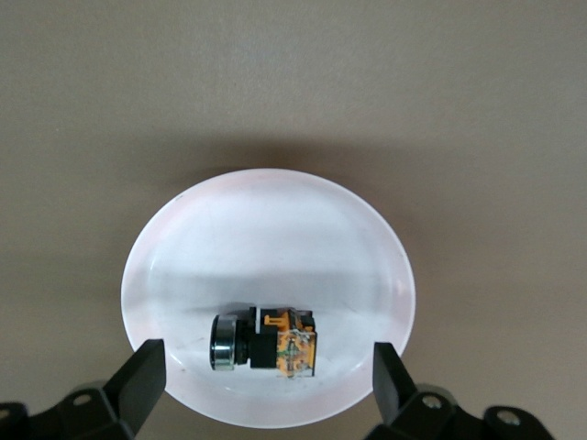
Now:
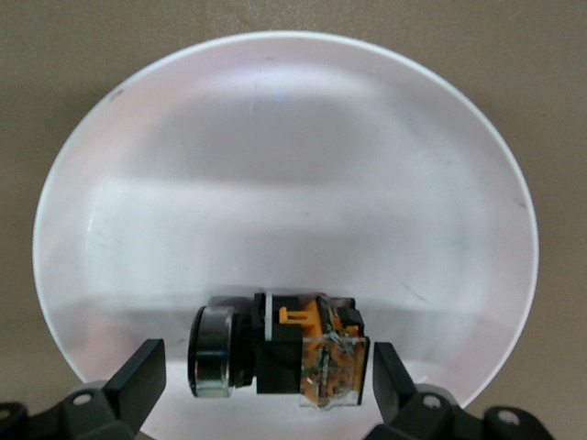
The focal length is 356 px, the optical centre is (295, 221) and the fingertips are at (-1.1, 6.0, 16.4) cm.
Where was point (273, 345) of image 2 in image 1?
[260, 337]
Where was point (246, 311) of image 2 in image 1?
[244, 317]
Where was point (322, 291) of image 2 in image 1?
[292, 306]
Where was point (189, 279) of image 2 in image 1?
[209, 298]
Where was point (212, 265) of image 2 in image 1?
[224, 289]
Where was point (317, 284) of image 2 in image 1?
[289, 302]
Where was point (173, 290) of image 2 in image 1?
[199, 304]
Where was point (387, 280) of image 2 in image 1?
[333, 300]
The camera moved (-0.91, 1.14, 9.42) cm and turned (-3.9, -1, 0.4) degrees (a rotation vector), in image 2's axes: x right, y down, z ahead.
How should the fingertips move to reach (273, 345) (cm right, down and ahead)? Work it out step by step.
In image 1: (260, 337)
Lens distortion: small
Corrected for the turn = (260, 337) rotated by (3.9, 1, -0.4) degrees = (268, 311)
Disparity in y = 311 - 345 = -34 px
Pixels from centre = 311 - 221 = 90 px
Depth = (focal length · move down - pixels from centre · move ahead) / disparity = (356 · 1.14 - 90 · 9.42) / (-34) = (405.84 - 847.8) / (-34) = -441.96 / (-34) = 13.0 cm
Right of the camera = (x - centre x) · depth / focal length = (273 - 295) · 13.0 / 356 = -0.8 cm
Down from the camera = (y - centre y) · depth / focal length = (345 - 221) · 13.0 / 356 = 4.5 cm
Offset = (right, down, depth) - fingertips = (-0.8, 4.5, 13.0) - (-1.1, 6.0, 16.4) = (0.3, -1.5, -3.4) cm
If I closed now, would that point be between the fingertips? maybe
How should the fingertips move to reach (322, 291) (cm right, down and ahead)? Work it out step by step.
In image 1: (292, 306)
Lens distortion: small
Corrected for the turn = (292, 306) rotated by (3.9, 1, -0.4) degrees = (299, 281)
Disparity in x = 299 - 322 = -23 px
Pixels from centre = 299 - 295 = 4 px
Depth = (focal length · move right - pixels from centre · move ahead) / disparity = (356 · (-0.91) - 4 · 9.42) / (-23) = (-323.96 - 37.68) / (-23) = -361.64 / (-23) = 15.7 cm
Right of the camera = (x - centre x) · depth / focal length = (322 - 295) · 15.7 / 356 = 1.2 cm
Down from the camera = (y - centre y) · depth / focal length = (291 - 221) · 15.7 / 356 = 3.1 cm
Offset = (right, down, depth) - fingertips = (1.2, 3.1, 15.7) - (-1.1, 6.0, 16.4) = (2.3, -2.9, -0.7) cm
If I closed now, would that point be between the fingertips? no
